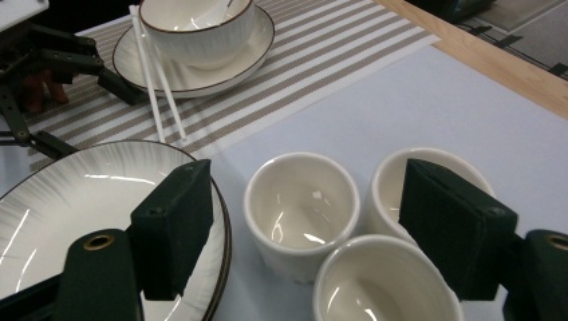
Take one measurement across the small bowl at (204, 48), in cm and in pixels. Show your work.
True size ~ 9.4 cm
Edge pixels: (149, 34), (249, 34)
Size in pixels = 249 - 149 = 100 px
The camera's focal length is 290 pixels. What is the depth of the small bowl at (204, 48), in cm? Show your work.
Depth = focal length * true size / size in pixels = 290 * 9.4 / 100 = 27.3 cm
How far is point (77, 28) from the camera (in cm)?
45.0
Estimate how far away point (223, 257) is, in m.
0.169
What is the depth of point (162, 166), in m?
0.230
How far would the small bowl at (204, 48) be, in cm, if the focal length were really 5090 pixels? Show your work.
Depth = focal length * true size / size in pixels = 5090 * 9.4 / 100 = 478.5 cm
